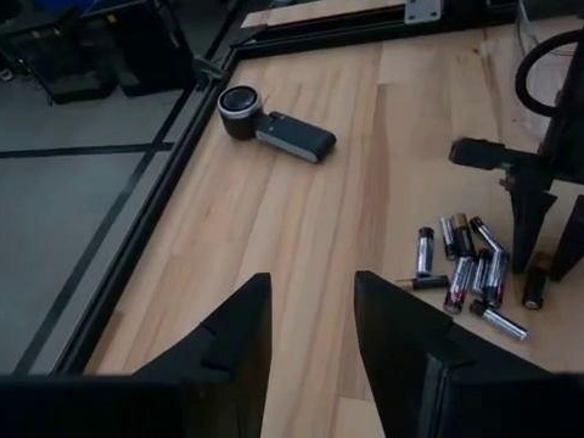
What advance is still needed to bring the fingertips level with the black-and-copper Duracell battery at (537, 278)? No need to be exact.
Answer: 19 cm
How far does the black-and-copper Duracell battery at (537, 278) sit to either side of the jaws? No need to be exact.
Answer: 20 cm to the right
